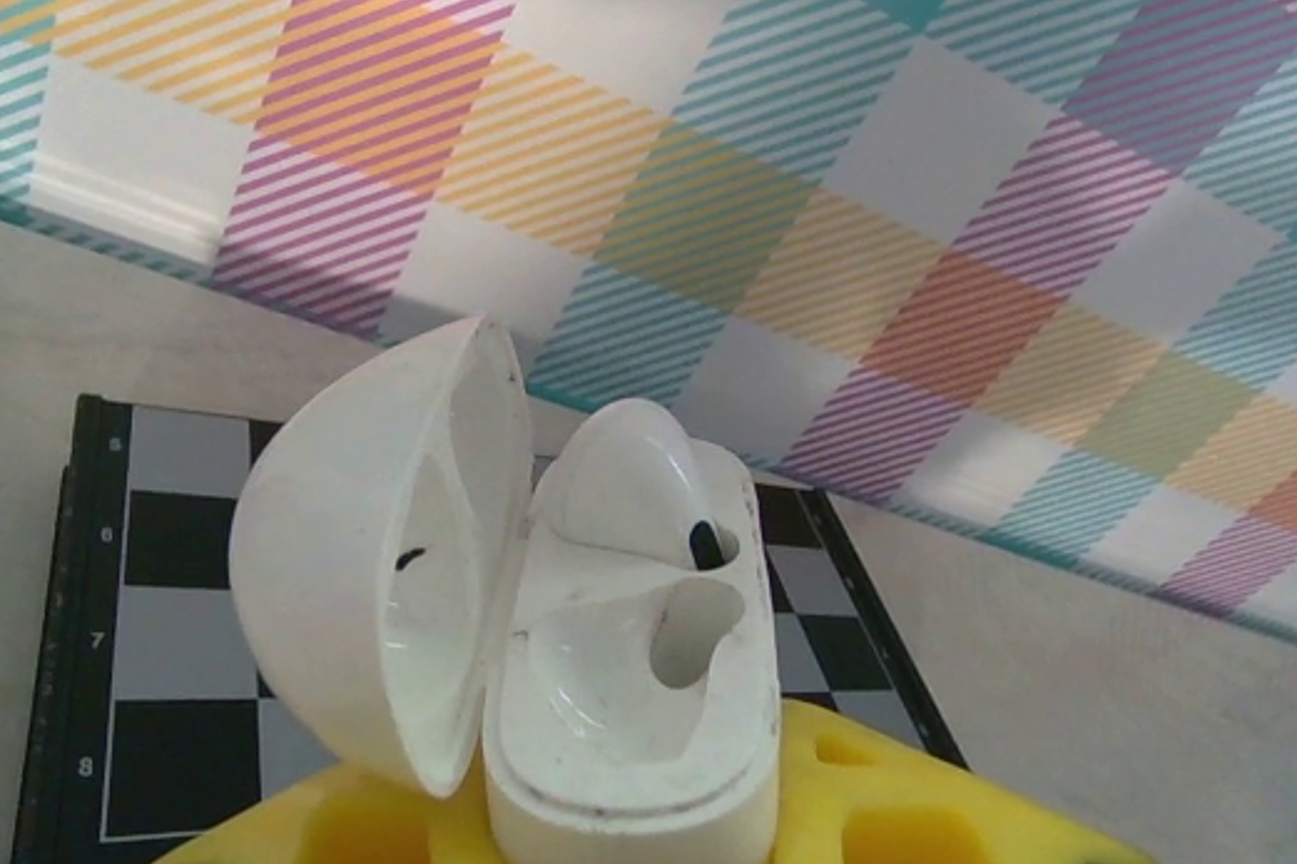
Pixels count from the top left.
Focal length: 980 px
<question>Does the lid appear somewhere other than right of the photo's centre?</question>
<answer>yes</answer>
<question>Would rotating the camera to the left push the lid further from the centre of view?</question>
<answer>no</answer>
